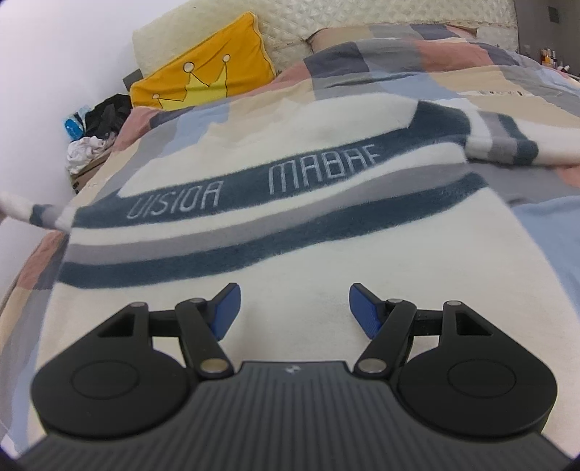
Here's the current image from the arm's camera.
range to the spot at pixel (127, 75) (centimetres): 106
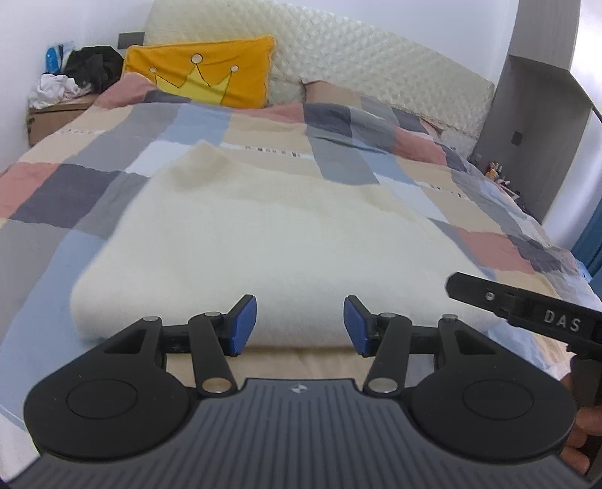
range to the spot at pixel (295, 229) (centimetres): 37
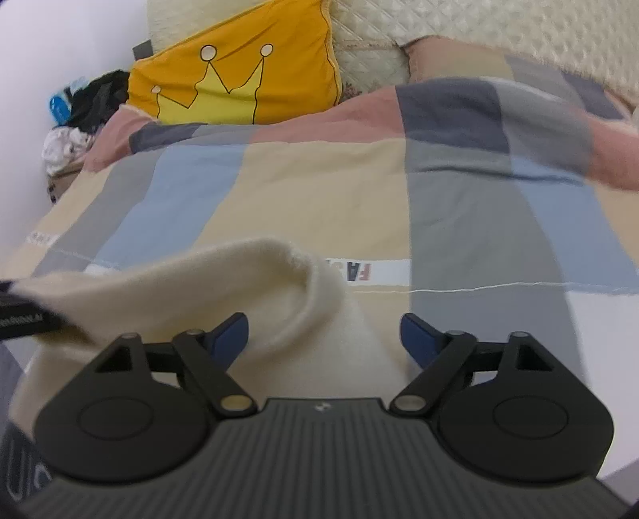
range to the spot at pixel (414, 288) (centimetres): 24
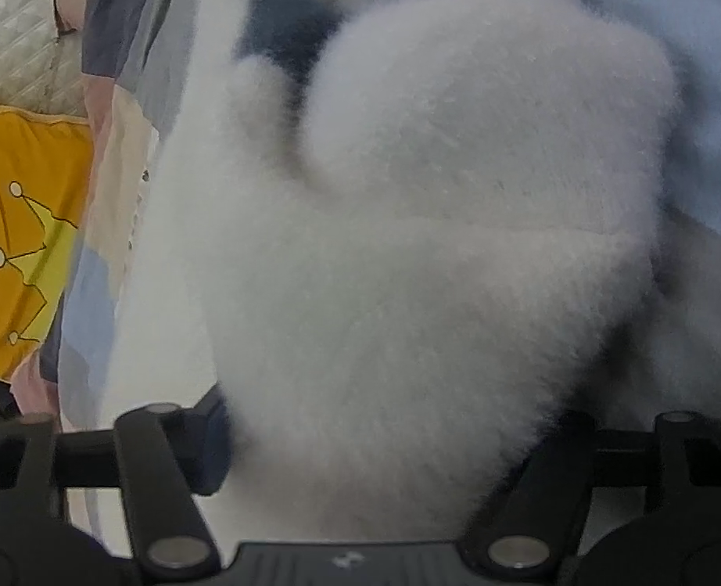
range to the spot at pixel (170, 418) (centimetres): 10
